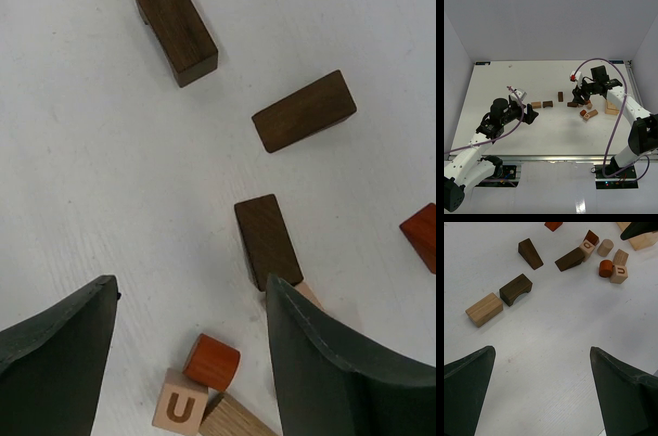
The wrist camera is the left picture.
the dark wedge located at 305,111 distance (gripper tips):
18 centimetres
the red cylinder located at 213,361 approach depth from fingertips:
3 centimetres
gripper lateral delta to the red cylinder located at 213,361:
right: 1 centimetre
